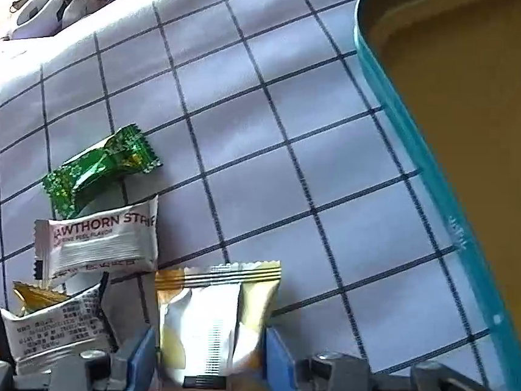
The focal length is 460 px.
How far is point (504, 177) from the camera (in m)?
0.161
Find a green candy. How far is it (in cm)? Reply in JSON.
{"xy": [99, 170], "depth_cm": 21.4}
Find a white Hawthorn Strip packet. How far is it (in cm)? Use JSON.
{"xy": [99, 240], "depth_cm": 20.2}
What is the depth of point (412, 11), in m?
0.190
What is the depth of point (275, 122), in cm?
20.8
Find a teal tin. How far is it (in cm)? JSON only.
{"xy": [416, 149], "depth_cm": 15.7}
